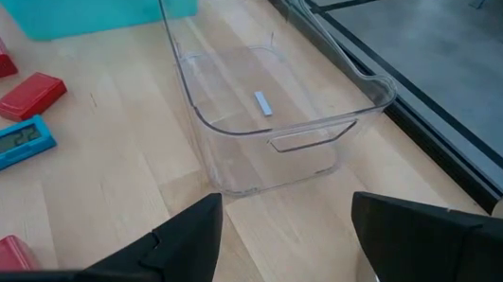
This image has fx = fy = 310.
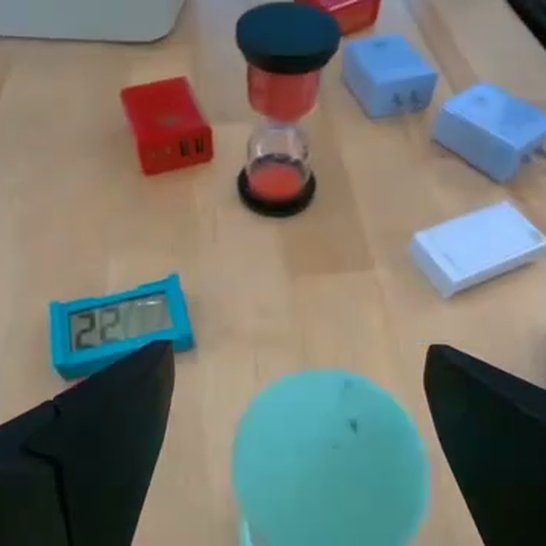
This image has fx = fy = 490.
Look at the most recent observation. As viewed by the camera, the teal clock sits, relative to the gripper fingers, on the left.
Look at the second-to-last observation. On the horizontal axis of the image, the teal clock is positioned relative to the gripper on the left.
